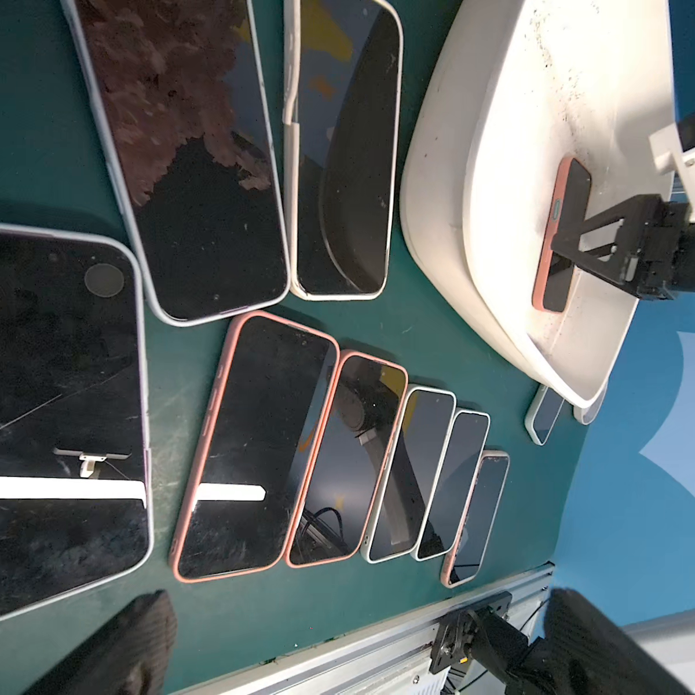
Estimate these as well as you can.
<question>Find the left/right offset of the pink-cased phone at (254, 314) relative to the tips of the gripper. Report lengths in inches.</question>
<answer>2.2 in left.</answer>
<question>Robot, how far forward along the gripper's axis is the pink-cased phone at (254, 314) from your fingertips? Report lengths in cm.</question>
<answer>13.6 cm.</answer>
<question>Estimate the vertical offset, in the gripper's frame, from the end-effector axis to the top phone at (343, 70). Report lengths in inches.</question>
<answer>5.2 in up.</answer>
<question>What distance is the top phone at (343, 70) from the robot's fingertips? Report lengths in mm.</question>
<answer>236 mm.</answer>
